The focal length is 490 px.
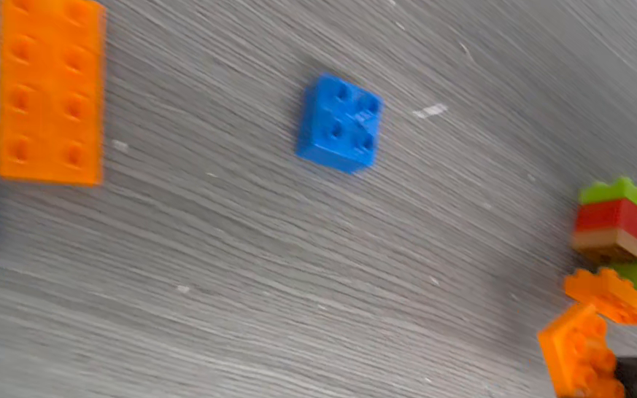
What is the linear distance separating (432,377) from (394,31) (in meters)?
0.171

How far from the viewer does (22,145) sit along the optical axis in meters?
0.170

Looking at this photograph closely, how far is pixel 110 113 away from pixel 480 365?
21.9 centimetres

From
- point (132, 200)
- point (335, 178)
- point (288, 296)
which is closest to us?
point (132, 200)

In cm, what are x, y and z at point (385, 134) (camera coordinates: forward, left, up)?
(25.7, -3.5, 2.9)

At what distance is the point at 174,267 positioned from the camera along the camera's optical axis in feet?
0.647

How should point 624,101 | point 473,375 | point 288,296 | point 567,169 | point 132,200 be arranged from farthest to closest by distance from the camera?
point 624,101, point 567,169, point 473,375, point 288,296, point 132,200

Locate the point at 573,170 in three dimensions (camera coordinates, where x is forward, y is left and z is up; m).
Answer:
(0.325, -0.167, 0.015)

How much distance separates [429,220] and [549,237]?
96 mm

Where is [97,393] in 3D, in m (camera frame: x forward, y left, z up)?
(0.176, 0.083, -0.069)

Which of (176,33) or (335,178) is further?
(335,178)

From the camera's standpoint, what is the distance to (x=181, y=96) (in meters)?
0.211

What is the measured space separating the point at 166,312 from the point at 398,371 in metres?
0.117

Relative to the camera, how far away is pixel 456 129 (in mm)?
281

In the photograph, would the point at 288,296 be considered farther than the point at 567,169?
No

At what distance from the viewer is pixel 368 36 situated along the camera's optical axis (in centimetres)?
26.2

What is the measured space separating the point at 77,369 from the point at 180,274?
50 mm

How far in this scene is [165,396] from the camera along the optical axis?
0.613 ft

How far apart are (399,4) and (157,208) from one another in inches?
6.48

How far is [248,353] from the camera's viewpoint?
0.205 m

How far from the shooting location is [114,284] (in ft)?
0.610

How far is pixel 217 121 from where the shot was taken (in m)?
0.217

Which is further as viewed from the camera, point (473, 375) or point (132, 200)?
point (473, 375)
